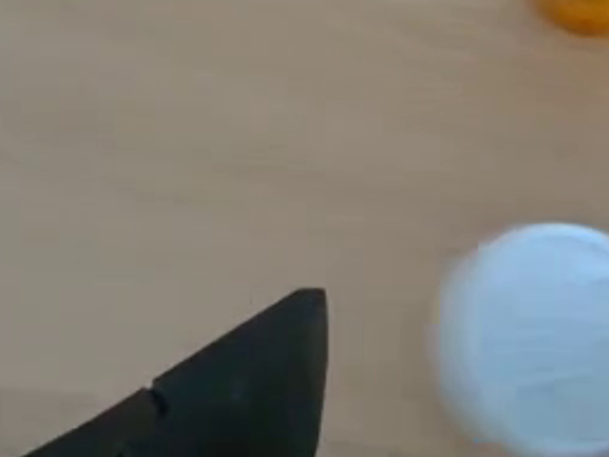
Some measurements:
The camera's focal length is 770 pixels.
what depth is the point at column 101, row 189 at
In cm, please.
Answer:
23.2 cm
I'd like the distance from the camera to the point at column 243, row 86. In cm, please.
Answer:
22.6 cm
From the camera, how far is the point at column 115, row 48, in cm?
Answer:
23.8 cm
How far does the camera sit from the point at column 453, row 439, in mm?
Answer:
198 mm
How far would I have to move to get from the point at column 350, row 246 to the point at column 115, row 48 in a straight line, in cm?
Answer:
9.3 cm
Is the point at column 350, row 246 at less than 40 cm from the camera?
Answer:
yes
